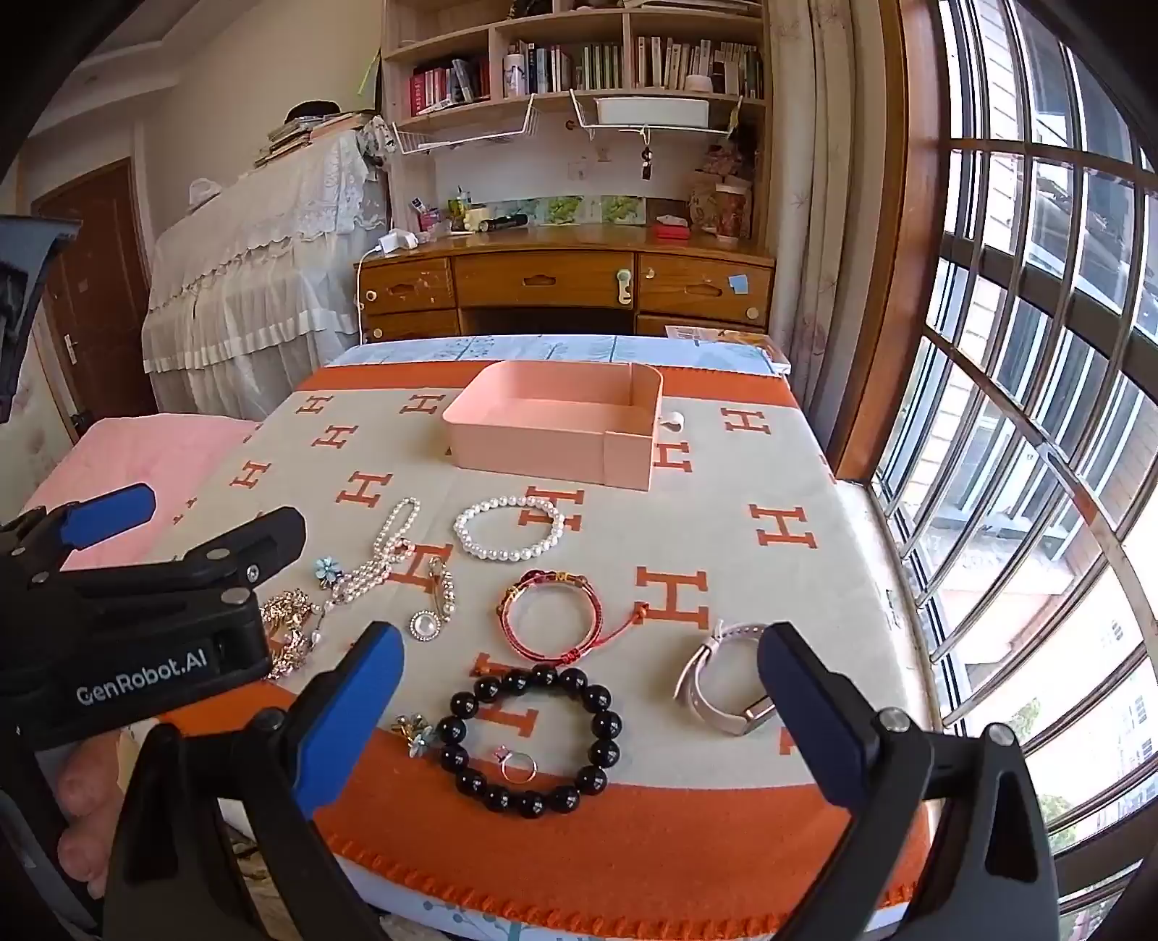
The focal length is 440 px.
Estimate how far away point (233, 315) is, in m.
1.127
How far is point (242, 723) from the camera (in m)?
0.187
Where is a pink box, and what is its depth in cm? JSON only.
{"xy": [580, 399], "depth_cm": 44.4}
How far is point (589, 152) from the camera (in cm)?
118.2
